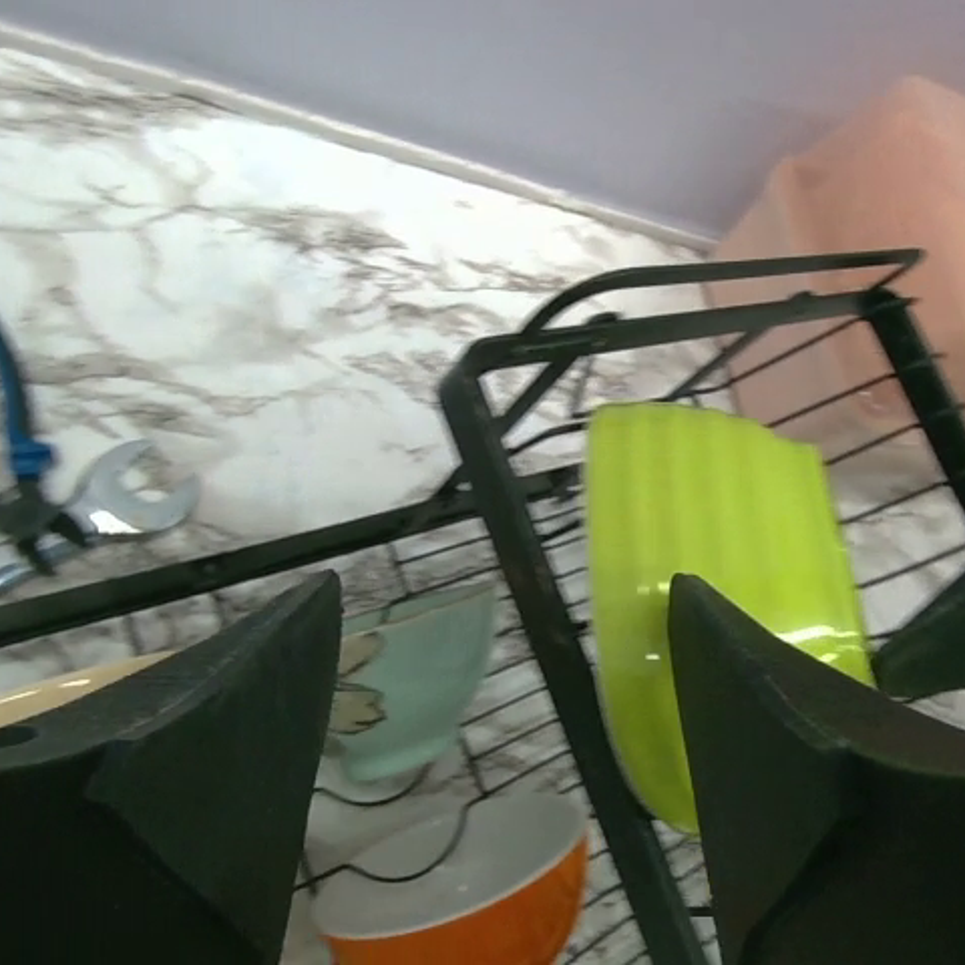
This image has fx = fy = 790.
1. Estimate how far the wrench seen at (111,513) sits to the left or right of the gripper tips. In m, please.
left by 0.196 meters
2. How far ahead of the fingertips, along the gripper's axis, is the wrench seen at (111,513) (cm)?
roughly 14.9 centimeters
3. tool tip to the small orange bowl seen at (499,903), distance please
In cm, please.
roughly 18.0 centimeters
